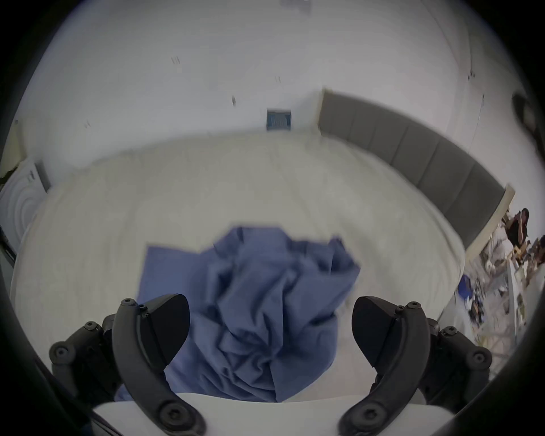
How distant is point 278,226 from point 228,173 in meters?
0.249

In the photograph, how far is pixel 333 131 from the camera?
0.868 metres

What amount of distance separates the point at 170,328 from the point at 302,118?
1.266 m

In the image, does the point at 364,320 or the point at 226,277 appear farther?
the point at 226,277

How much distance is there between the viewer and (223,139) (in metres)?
0.698

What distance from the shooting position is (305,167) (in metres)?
0.533

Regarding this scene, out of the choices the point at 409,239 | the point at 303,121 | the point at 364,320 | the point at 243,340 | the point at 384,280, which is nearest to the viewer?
the point at 364,320

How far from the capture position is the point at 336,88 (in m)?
0.904

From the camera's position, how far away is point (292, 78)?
78.6 centimetres

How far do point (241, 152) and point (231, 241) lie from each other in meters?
0.419

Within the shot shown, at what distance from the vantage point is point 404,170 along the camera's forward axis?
0.512 m

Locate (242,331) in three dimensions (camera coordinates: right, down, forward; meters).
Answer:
(-0.037, 0.136, 0.162)

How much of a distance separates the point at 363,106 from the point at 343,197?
2.029 feet

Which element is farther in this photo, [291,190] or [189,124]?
[189,124]

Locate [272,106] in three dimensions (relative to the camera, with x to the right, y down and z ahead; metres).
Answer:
(-0.005, -0.734, 0.889)

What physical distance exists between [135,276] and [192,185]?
0.908 ft

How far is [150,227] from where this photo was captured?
286 millimetres

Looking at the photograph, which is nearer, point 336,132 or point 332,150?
point 332,150

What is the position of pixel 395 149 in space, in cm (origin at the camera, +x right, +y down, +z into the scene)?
(53.7, -30.6, 53.3)

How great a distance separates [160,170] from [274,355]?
0.593 metres

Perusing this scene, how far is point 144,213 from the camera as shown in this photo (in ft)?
1.016

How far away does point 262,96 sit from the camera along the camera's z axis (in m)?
0.823

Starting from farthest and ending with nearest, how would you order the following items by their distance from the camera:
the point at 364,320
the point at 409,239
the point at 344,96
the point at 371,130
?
the point at 344,96 → the point at 371,130 → the point at 409,239 → the point at 364,320
